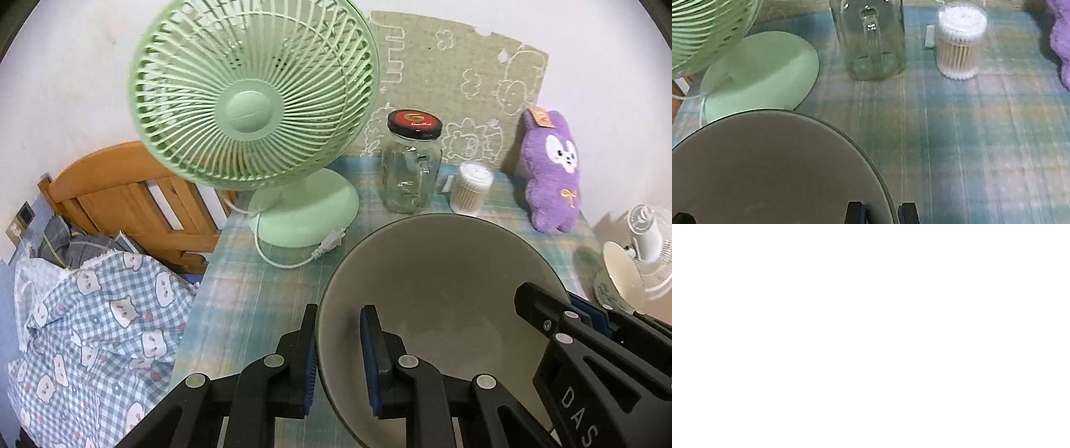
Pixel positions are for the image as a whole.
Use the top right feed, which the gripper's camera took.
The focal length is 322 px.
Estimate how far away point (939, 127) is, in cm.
32.9
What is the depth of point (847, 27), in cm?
30.6
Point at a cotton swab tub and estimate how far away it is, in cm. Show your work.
Position in the image: (959, 39)
Edge pixels: (935, 38), (981, 45)
Size in pixels = √((981 − 935)² + (45 − 38)²) = 47 px
Real size ≈ 4.9 cm
Depth = focal length × real size / size in pixels = 322 × 4.9 / 47 = 33.6 cm
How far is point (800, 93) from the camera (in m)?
0.368
